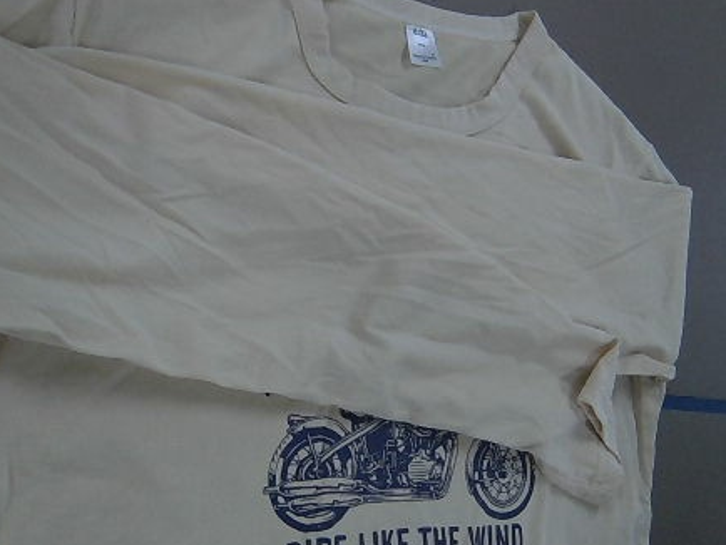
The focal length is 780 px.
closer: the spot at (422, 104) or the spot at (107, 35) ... spot at (107, 35)
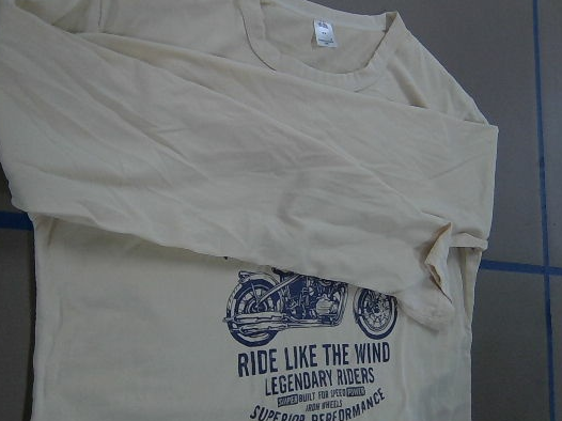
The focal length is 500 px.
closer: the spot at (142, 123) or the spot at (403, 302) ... spot at (142, 123)
